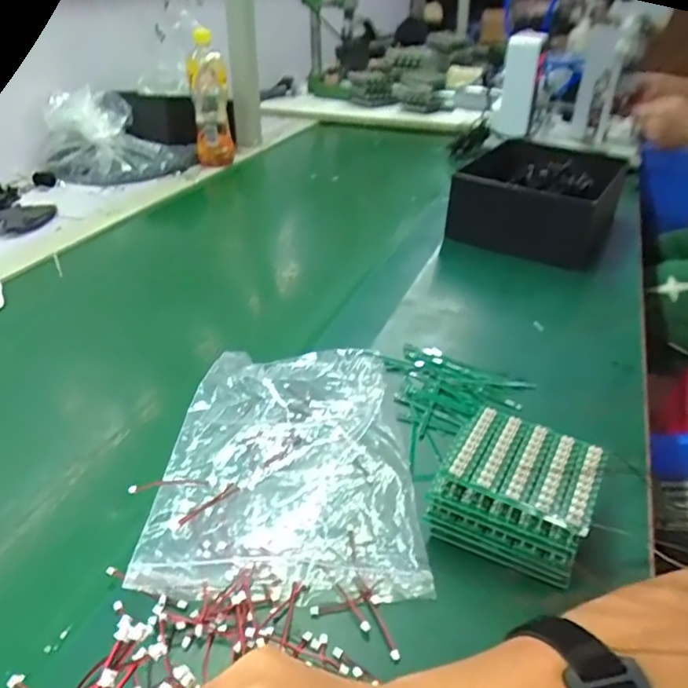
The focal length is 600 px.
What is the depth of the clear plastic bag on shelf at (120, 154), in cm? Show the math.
Opposite edges: (47, 146), (195, 146)
Actual size ≈ 25.7 cm
Apparent size = 195 - 47 = 148 px
Distance from the camera = focal length × actual size / apparent size = 600 × 25.7 / 148 = 104.2 cm
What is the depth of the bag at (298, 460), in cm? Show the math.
Opposite edges: (123, 580), (434, 580)
Actual size ≈ 23.0 cm
Apparent size = 434 - 123 = 311 px
Distance from the camera = focal length × actual size / apparent size = 600 × 23.0 / 311 = 44.4 cm
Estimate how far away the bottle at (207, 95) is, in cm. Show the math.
Opposite edges: (202, 26), (216, 166)
Actual size ≈ 25.0 cm
Apparent size = √((216 - 202)² + (166 - 26)²) = 141 px
Distance from the camera = focal length × actual size / apparent size = 600 × 25.0 / 141 = 106.4 cm
